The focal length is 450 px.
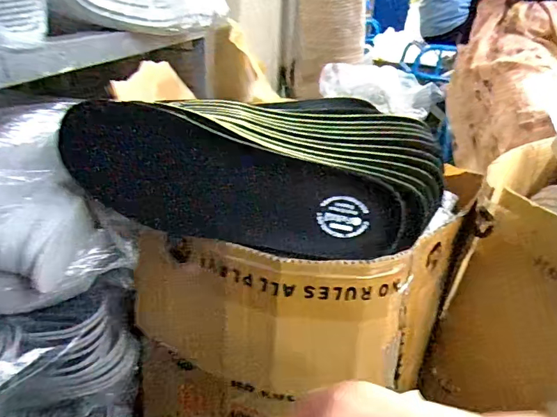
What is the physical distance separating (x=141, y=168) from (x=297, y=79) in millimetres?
878

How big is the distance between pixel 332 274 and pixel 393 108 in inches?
34.77

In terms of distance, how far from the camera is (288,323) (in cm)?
39.4

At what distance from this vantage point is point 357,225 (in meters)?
0.376

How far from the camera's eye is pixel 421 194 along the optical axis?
380mm

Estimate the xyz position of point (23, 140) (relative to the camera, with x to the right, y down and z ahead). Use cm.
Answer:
(-23.9, -6.4, 43.0)

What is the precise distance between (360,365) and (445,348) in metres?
0.153

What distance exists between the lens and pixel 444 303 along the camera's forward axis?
1.678 ft

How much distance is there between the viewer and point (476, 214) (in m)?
0.471

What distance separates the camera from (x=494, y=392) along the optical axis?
1.516 feet

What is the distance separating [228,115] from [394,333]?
25.2cm

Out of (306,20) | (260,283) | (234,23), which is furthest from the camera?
(306,20)

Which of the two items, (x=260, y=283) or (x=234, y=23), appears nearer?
(x=260, y=283)

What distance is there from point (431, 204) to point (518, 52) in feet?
2.036

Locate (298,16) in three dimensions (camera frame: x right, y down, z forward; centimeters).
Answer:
(5.2, -49.8, 115.8)

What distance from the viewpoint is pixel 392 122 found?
0.427 m

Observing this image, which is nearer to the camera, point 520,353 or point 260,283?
point 260,283

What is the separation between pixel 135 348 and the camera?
1.651ft

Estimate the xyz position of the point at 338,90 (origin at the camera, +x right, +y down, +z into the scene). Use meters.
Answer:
(0.156, -0.305, 1.158)

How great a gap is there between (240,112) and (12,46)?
17.7 centimetres

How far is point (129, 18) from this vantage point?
45.0 centimetres

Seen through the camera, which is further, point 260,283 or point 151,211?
point 151,211

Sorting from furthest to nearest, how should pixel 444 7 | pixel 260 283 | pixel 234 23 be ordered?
pixel 444 7, pixel 234 23, pixel 260 283
